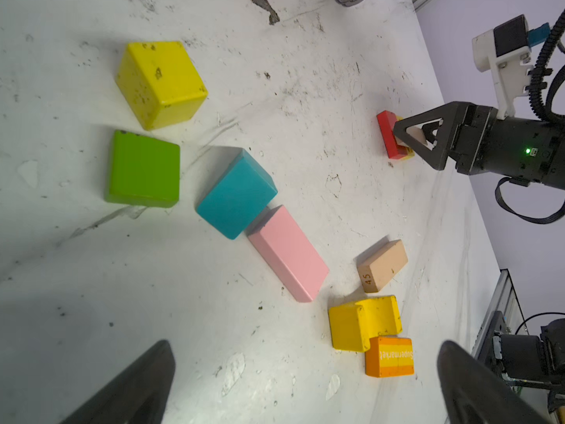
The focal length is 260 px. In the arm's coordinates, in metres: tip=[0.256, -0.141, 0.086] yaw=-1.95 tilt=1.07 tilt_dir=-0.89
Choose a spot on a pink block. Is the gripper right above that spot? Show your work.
Pink block: pixel (285, 248)
Going straight down, the gripper lands at: (215, 349)
Offset right in the picture ≈ 0.034 m
Offset up in the picture ≈ 0.055 m
Picture right, in the arm's axes = (cos(yaw), sin(yaw)) = (cos(-1.95), sin(-1.95)) = (-0.370, -0.929)
Picture up, in the arm's axes = (-sin(yaw), cos(yaw)) = (0.929, -0.370)
Move = offset right * picture right + offset up * picture up = 0.034 * (-0.370, -0.929) + 0.055 * (0.929, -0.370) = (0.039, -0.052) m
New position = tip + move = (0.256, -0.141) + (0.039, -0.052) = (0.295, -0.193) m
Distance to move = sqrt(0.039^2 + (-0.052)^2) = 0.065 m
Lined up (within 0.02 m)? 0.065 >= 0.02, so no
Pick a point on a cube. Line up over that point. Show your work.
Cube: pixel (160, 84)
Going straight down, the gripper lands at: (215, 349)
Offset right in the picture ≈ -0.059 m
Offset up in the picture ≈ 0.112 m
Picture right, in the arm's axes = (cos(yaw), sin(yaw)) = (cos(-1.95), sin(-1.95)) = (-0.370, -0.929)
Picture up, in the arm's axes = (-sin(yaw), cos(yaw)) = (0.929, -0.370)
Move = offset right * picture right + offset up * picture up = -0.059 * (-0.370, -0.929) + 0.112 * (0.929, -0.370) = (0.126, 0.013) m
New position = tip + move = (0.256, -0.141) + (0.126, 0.013) = (0.382, -0.128) m
Distance to move = sqrt(0.126^2 + 0.013^2) = 0.127 m
Lined up already (within 0.02 m)? 0.127 >= 0.02, so no
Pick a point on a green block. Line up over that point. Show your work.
Green block: pixel (144, 171)
Going straight down, the gripper lands at: (215, 349)
Offset right in the picture ≈ -0.055 m
Offset up in the picture ≈ 0.075 m
Picture right, in the arm's axes = (cos(yaw), sin(yaw)) = (cos(-1.95), sin(-1.95)) = (-0.370, -0.929)
Picture up, in the arm's axes = (-sin(yaw), cos(yaw)) = (0.929, -0.370)
Move = offset right * picture right + offset up * picture up = -0.055 * (-0.370, -0.929) + 0.075 * (0.929, -0.370) = (0.090, 0.023) m
New position = tip + move = (0.256, -0.141) + (0.090, 0.023) = (0.346, -0.118) m
Distance to move = sqrt(0.090^2 + 0.023^2) = 0.093 m
Lined up already (within 0.02 m)? 0.093 >= 0.02, so no
